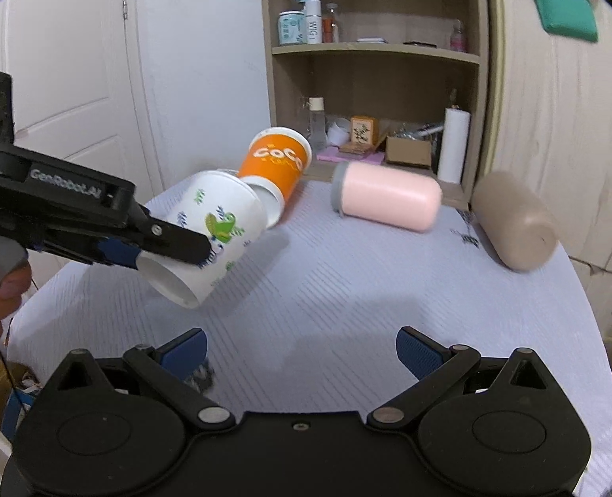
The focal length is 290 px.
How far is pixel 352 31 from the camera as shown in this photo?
69.6 centimetres

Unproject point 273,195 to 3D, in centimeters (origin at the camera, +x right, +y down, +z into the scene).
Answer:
(-3.3, -5.4, 29.6)

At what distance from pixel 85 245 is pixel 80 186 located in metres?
0.107

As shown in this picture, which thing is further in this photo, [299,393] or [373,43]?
[373,43]

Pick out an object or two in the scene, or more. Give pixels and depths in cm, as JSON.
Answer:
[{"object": "light blue tablecloth", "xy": [344, 286], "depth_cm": 24.1}, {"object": "pink tumbler", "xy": [387, 195], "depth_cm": 29.2}, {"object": "orange cup", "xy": [277, 164], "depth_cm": 32.1}, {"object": "beige tumbler", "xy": [514, 223], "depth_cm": 22.4}]

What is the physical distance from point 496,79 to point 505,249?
0.384 m

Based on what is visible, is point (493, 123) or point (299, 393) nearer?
point (299, 393)

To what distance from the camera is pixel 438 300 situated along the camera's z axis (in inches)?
8.76

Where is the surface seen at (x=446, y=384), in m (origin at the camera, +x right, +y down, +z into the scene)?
(0.037, 0.035, 0.065)

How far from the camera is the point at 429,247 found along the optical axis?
0.931 feet

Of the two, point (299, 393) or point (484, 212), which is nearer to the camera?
point (299, 393)

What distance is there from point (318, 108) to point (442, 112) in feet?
1.201

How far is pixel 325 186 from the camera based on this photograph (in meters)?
0.406

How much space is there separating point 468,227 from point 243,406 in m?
0.305

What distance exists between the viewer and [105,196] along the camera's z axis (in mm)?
88

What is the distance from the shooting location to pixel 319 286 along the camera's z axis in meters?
0.242

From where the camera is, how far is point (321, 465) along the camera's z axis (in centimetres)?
4.1

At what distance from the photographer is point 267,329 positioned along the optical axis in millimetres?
206
